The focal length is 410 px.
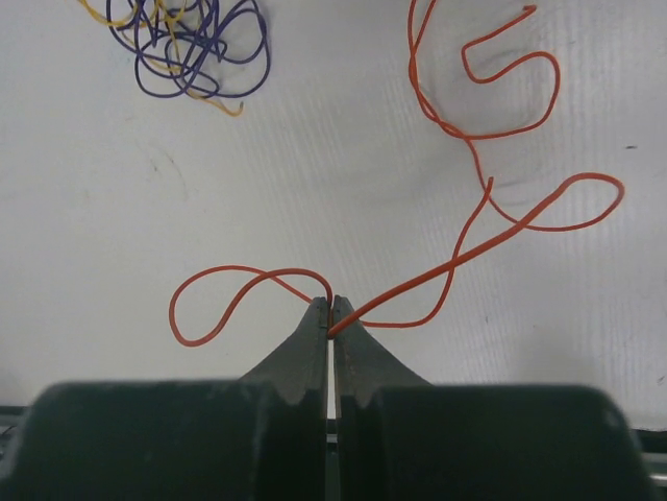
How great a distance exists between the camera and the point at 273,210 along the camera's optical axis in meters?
0.271

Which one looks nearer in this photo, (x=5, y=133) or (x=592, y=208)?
(x=592, y=208)

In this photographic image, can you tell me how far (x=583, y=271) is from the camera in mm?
225

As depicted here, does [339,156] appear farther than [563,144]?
Yes

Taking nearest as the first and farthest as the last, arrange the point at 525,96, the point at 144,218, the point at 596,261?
the point at 525,96 < the point at 596,261 < the point at 144,218

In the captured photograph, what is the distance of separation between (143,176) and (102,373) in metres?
0.244

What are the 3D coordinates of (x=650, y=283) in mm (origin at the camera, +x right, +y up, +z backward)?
(170, -15, -216)

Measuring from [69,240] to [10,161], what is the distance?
7.6 cm

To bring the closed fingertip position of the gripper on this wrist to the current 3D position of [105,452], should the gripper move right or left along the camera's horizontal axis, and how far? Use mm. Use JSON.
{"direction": "left", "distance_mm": 16}

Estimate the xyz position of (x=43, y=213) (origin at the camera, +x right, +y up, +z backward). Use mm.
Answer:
(-249, 36, -344)

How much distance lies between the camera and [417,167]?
0.750 ft

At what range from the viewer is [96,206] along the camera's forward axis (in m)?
0.320

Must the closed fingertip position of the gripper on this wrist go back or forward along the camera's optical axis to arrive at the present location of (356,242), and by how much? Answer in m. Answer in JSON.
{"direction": "forward", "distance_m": 0.112}

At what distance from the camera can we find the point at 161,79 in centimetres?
25.5

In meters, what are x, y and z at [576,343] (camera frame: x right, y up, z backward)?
(0.147, -0.053, -0.244)

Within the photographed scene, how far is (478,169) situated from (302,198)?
10.7 centimetres

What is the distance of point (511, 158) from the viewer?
21.1cm

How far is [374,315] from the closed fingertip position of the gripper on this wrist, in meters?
0.137

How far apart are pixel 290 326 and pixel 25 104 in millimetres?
257

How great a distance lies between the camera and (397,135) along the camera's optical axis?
0.736 feet

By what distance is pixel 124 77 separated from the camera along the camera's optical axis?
26.3 centimetres

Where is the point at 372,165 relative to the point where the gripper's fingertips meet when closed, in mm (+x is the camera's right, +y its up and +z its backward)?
(23, 70, -87)

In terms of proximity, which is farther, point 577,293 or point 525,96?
point 577,293

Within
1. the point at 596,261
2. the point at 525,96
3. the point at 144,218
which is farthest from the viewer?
the point at 144,218

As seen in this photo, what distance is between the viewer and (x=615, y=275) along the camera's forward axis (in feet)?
0.722

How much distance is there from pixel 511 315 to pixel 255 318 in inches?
7.26

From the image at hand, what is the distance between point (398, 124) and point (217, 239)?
154 mm
